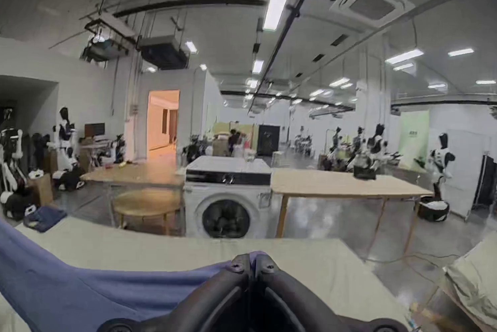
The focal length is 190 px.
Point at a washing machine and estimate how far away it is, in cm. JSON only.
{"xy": [226, 191], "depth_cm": 123.0}
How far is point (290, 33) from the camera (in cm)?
601.0
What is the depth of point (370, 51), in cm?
475.0
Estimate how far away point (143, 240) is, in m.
0.81
